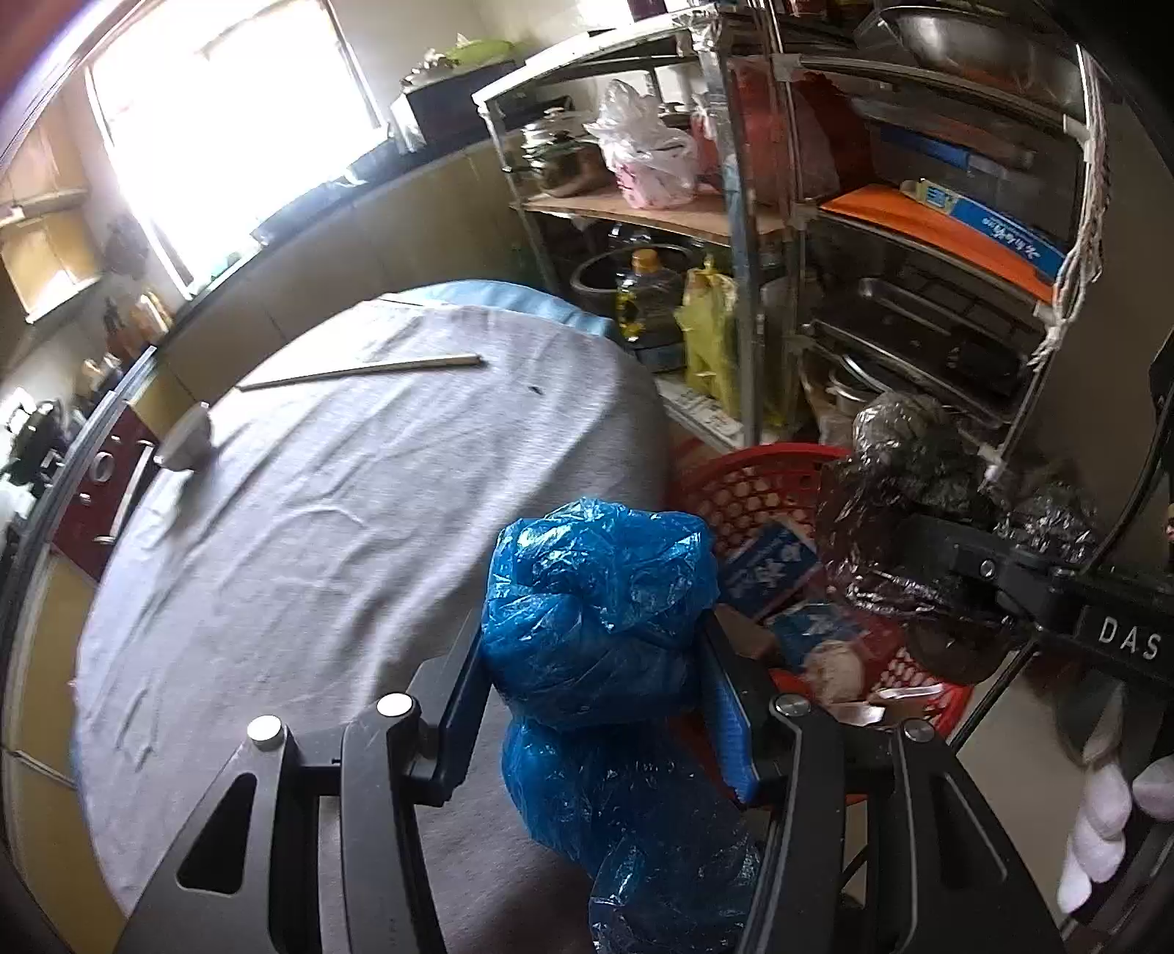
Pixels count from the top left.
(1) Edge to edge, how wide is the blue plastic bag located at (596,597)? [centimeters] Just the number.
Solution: 5
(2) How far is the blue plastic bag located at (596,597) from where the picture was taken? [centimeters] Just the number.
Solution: 10
